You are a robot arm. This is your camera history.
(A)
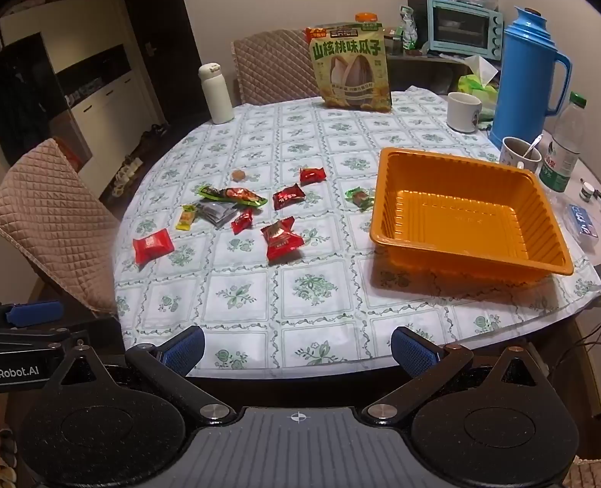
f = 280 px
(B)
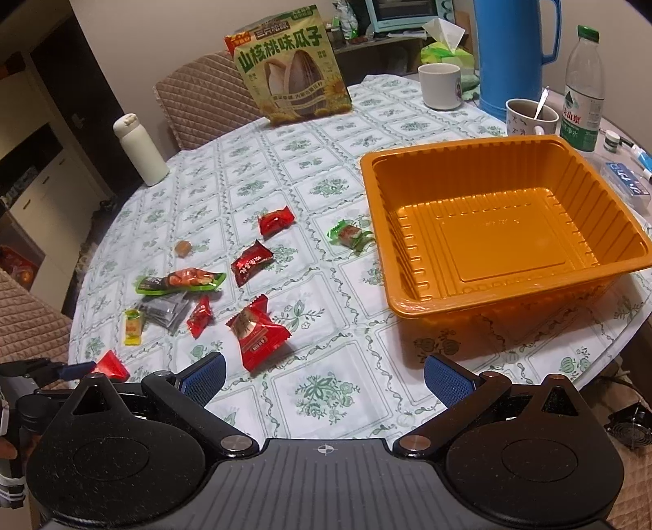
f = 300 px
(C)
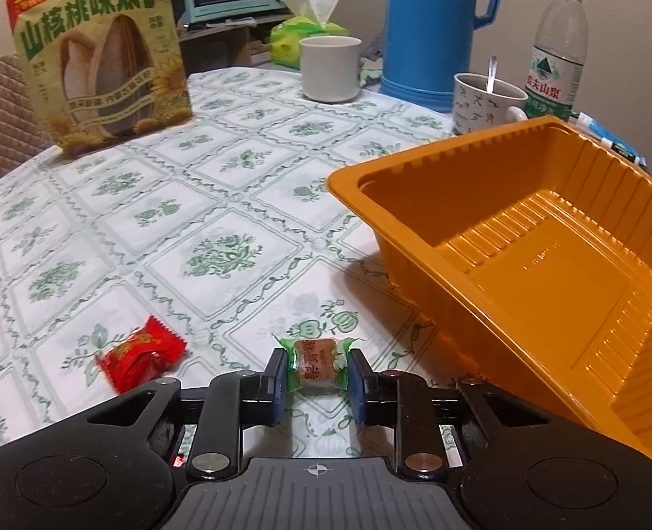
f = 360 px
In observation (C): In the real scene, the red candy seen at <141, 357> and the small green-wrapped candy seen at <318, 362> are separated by 9 cm, point to point.
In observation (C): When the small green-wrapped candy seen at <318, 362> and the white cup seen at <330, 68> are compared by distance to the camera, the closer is the small green-wrapped candy.
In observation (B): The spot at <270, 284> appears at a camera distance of 33 cm.
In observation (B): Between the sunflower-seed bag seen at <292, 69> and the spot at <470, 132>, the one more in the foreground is the spot at <470, 132>.
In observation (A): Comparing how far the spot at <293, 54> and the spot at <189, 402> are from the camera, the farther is the spot at <293, 54>.
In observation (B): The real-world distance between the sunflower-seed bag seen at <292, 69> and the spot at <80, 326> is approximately 60 cm.
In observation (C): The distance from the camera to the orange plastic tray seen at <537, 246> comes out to 25 cm.
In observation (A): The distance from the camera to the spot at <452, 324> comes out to 29 cm.
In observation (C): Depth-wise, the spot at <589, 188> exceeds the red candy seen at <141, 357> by 11 cm.
